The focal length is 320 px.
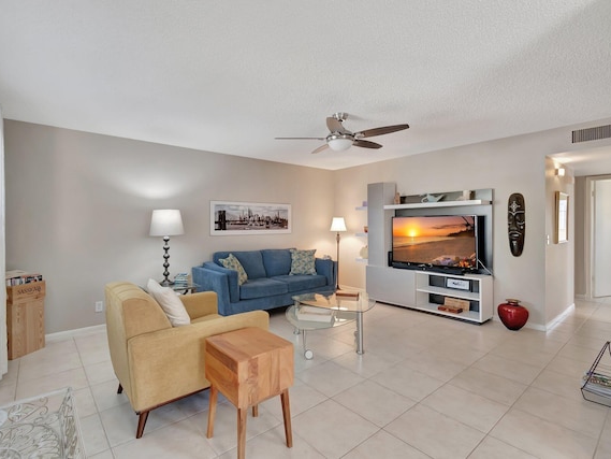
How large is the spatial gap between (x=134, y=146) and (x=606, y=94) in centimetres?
505

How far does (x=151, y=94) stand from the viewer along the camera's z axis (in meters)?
2.77

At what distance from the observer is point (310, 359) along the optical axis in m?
3.10

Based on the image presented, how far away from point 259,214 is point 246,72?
3.15 m

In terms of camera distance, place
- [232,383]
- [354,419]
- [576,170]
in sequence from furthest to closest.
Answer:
[576,170]
[354,419]
[232,383]

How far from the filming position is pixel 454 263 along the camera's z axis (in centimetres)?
459

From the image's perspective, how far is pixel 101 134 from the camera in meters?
3.92

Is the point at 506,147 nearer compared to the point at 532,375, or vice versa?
the point at 532,375

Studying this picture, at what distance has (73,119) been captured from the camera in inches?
134

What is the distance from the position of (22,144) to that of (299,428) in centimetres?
403

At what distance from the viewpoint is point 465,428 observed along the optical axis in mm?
2073

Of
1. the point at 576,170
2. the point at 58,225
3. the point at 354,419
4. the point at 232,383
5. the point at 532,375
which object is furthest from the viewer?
the point at 576,170

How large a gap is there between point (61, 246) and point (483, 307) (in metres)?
5.24

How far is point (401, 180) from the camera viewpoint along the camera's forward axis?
5.36m

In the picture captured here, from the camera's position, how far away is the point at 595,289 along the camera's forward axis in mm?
5516

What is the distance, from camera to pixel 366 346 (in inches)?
135

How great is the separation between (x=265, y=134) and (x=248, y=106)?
92cm

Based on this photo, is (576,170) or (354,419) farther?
(576,170)

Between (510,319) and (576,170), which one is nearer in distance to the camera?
(510,319)

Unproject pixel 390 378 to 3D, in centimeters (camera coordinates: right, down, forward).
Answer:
(72, 126, 272)

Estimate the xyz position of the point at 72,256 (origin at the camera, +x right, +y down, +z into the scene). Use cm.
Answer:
(-276, 32, 374)

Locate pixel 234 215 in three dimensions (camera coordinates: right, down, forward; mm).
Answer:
(-1138, -224, 5112)

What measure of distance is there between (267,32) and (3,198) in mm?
2770
